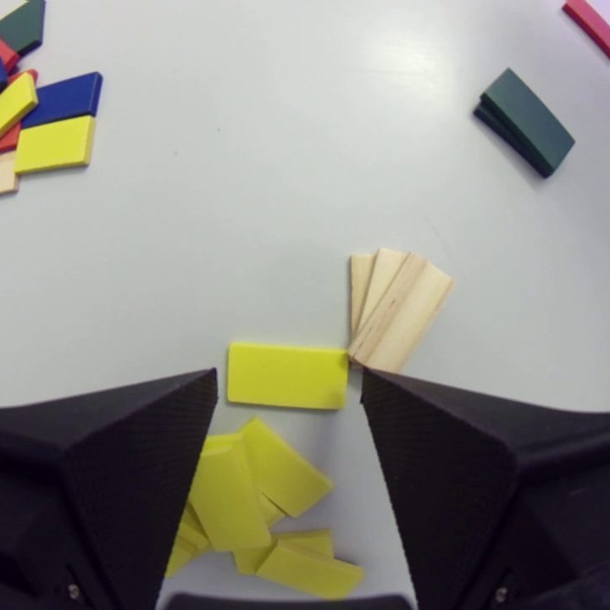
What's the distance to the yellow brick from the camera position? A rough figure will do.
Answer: 13 cm
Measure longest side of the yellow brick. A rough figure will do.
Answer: 4 cm
